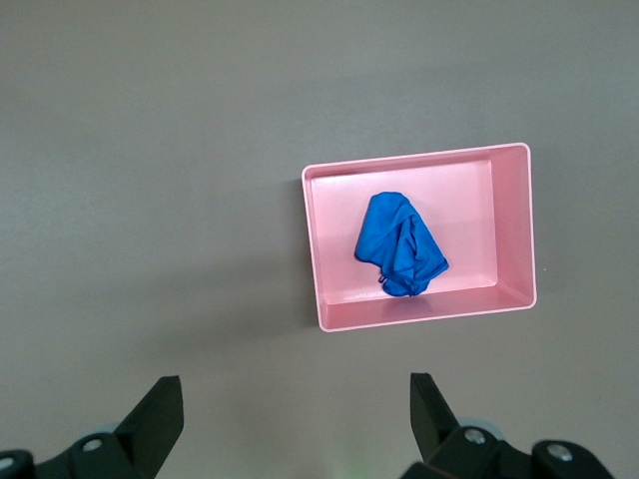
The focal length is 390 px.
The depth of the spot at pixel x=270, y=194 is 63.1 centimetres.
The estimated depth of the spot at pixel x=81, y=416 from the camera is 67.8 centimetres.
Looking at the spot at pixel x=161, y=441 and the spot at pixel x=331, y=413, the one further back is the spot at pixel x=331, y=413.
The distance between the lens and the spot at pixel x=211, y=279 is 64.8 centimetres.
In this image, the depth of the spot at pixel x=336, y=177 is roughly 62.9 centimetres.
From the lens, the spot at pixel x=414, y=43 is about 60.3 centimetres away.
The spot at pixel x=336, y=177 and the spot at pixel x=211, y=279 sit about 27.0 centimetres from each other.
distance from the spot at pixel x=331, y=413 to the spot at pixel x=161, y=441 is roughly 60.6 centimetres
